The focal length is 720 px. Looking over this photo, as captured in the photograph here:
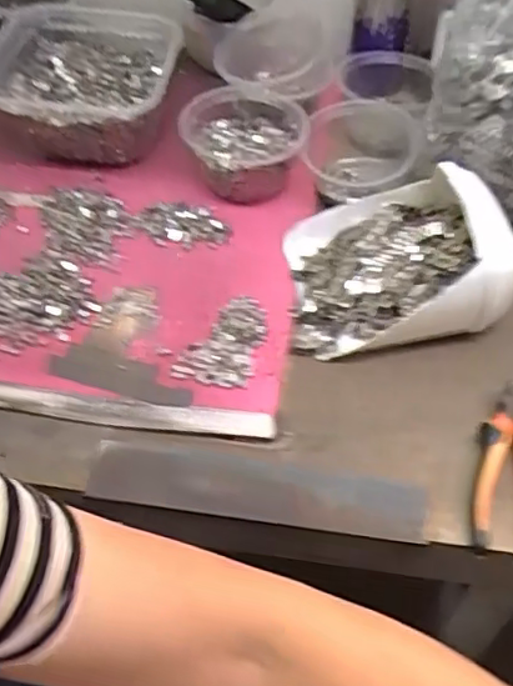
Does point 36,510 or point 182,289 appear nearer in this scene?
point 36,510

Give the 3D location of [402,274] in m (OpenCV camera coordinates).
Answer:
(0.124, -0.057, 0.617)

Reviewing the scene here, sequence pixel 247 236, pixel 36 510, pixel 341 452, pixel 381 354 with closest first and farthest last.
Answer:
pixel 36 510 → pixel 341 452 → pixel 381 354 → pixel 247 236

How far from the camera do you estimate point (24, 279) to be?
64.0cm

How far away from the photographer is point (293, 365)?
603mm

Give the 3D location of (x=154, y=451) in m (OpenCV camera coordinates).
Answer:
(-0.077, 0.083, 0.547)

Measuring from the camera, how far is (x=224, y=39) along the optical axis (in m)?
0.81

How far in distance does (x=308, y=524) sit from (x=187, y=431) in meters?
0.12

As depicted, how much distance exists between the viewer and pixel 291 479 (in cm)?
52.9

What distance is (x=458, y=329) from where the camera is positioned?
596mm

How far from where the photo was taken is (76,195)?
0.71 meters

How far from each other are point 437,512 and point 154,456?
216mm

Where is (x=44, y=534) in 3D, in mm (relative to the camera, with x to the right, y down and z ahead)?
(-88, 80, 302)

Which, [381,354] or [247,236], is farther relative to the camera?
[247,236]

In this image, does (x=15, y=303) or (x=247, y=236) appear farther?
(x=247, y=236)

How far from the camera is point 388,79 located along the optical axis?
81.8 cm

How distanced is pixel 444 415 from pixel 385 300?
0.11 metres

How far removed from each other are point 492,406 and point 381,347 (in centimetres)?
10.4

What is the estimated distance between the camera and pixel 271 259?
0.69 m

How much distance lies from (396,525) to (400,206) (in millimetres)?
303

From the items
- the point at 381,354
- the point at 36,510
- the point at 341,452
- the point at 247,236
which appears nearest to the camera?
the point at 36,510

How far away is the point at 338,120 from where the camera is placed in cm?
77.7

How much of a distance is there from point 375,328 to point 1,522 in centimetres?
38.4
